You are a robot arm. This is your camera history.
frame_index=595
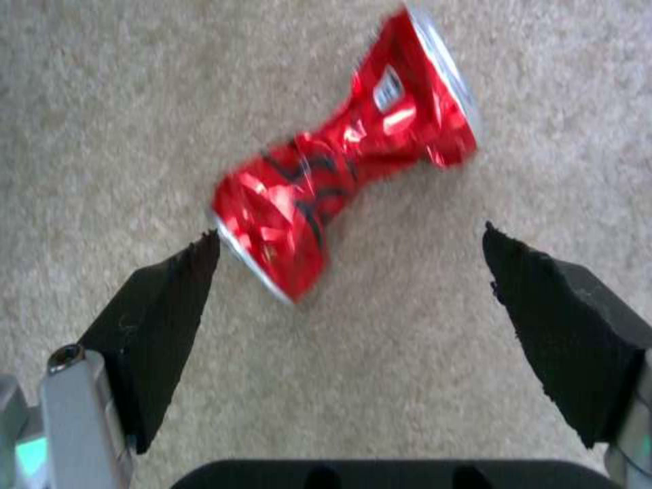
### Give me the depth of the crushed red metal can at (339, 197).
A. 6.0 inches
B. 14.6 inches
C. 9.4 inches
A.

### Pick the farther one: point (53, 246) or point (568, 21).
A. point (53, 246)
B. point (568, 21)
A.

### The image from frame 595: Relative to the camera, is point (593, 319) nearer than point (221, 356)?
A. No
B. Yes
B.

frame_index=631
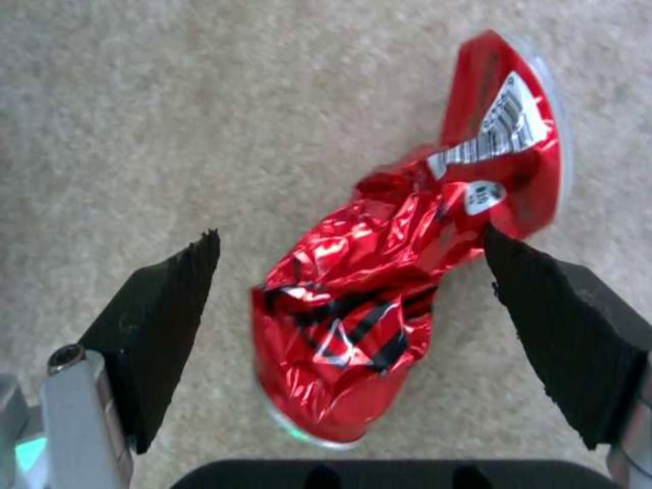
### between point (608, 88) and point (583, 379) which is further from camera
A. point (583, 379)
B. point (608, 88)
B.

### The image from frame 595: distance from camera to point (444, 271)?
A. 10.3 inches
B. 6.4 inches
B.

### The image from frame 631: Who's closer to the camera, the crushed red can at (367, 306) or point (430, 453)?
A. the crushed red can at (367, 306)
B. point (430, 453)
A.

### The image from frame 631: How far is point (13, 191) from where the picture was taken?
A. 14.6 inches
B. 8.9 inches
B.

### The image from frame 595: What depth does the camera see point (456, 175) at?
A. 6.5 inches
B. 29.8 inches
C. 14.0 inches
A.

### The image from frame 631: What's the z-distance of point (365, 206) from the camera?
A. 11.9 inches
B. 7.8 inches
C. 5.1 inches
C.

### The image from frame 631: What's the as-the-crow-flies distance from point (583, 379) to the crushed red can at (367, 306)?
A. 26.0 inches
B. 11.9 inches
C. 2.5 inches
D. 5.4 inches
C.

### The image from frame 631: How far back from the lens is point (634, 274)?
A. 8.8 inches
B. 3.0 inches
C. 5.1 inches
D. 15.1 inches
C.

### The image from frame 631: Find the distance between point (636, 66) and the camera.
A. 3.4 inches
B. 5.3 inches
B.

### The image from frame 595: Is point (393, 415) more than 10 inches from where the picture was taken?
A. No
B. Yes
A.

